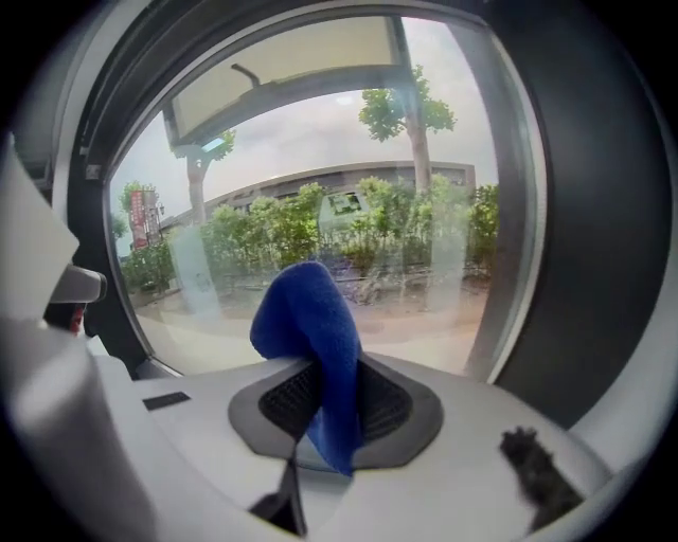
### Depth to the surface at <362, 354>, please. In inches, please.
3.6 inches.

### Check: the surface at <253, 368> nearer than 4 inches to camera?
Yep.

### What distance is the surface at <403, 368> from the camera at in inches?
2.9 inches.

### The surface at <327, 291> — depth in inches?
4.0 inches.

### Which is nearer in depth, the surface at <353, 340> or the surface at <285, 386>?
The surface at <285, 386>.

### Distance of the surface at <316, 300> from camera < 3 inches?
Nope.

